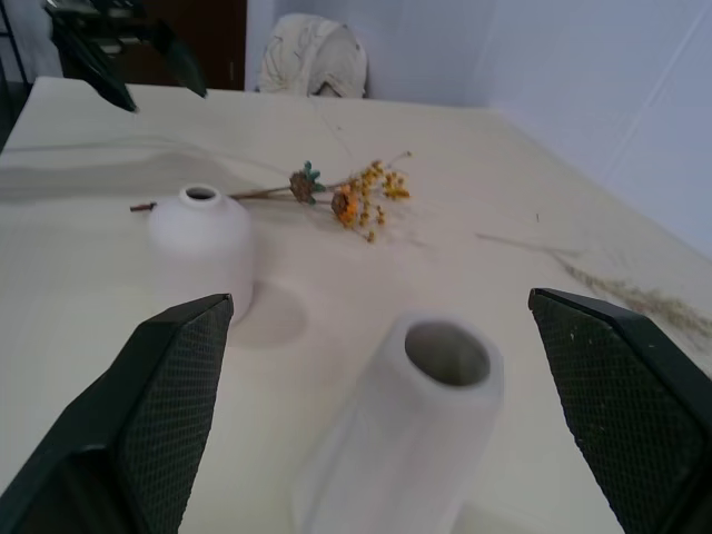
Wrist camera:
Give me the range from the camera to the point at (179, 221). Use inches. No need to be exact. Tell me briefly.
11 in.
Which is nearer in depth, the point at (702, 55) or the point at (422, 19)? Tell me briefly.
It's the point at (702, 55).
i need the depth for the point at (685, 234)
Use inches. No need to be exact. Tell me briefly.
That's 23 in.
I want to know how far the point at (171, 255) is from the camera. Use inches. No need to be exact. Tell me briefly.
Maybe 11 in.
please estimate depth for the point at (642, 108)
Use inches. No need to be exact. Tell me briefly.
I'd estimate 24 in.
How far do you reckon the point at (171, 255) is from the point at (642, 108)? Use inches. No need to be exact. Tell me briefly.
Estimated: 26 in.
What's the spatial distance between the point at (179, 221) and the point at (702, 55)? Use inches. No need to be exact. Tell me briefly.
Just about 25 in.
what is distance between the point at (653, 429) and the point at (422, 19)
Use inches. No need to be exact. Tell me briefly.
The distance is about 44 in.
